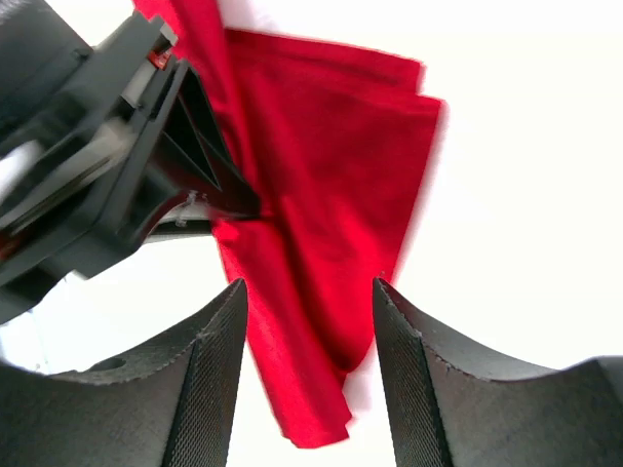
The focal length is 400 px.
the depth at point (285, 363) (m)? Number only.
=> 0.198
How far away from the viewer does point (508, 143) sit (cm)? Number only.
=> 15.8
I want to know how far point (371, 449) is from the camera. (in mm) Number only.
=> 212
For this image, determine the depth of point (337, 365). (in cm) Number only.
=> 21.0
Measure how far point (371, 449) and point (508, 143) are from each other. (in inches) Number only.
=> 6.6
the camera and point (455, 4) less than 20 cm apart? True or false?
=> True.
